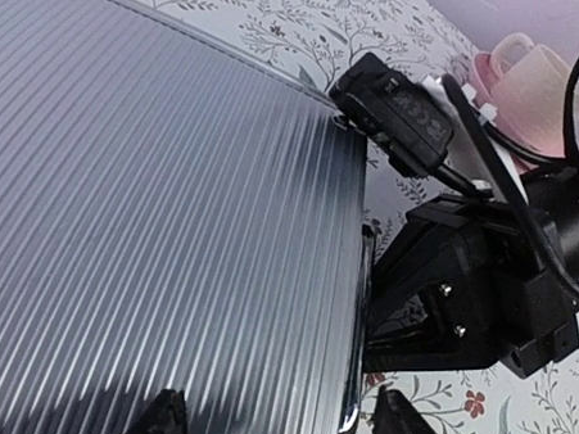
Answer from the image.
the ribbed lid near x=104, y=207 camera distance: 4.9 inches.
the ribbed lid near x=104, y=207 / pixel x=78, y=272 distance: 0.9 inches.
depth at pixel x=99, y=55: 5.9 inches.
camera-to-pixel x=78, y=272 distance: 4.3 inches.
